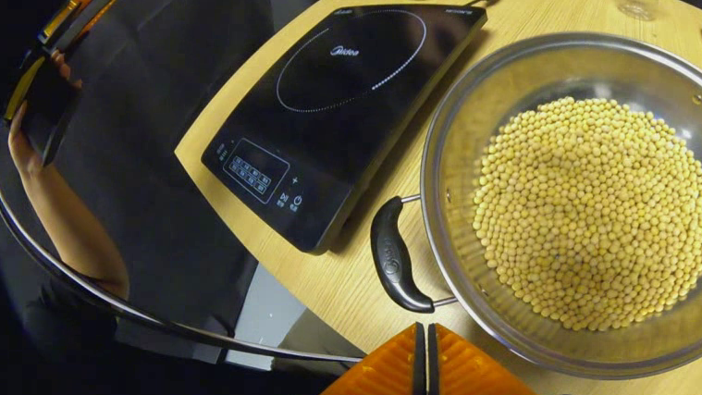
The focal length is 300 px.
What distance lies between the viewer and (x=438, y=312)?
0.193 m

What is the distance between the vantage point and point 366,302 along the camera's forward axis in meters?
0.228

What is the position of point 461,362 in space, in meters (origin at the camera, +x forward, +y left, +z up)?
(0.092, -0.038, -0.072)

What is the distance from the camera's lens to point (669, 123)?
125 mm

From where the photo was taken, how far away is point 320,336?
0.354m

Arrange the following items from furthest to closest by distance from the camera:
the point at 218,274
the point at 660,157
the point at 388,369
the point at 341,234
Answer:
1. the point at 218,274
2. the point at 341,234
3. the point at 660,157
4. the point at 388,369

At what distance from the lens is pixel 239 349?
0.223m

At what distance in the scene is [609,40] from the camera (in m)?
0.125

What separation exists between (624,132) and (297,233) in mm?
276

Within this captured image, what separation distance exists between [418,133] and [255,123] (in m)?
0.185

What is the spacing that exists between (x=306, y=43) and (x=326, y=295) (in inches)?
14.07

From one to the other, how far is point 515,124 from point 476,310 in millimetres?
167

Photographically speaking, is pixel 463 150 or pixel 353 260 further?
pixel 353 260

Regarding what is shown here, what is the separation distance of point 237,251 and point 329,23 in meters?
1.005

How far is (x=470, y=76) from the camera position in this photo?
0.174 metres

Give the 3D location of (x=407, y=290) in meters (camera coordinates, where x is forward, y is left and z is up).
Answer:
(0.152, -0.029, -0.058)

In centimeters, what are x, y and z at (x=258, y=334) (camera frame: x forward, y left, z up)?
(108.9, 42.2, -62.9)

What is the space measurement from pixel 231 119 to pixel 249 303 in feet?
3.507

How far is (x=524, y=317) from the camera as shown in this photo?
141 millimetres

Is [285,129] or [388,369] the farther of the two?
[285,129]

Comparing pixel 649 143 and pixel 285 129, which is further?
pixel 285 129

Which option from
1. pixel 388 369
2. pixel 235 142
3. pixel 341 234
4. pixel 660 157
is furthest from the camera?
pixel 235 142

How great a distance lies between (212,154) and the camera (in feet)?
1.150
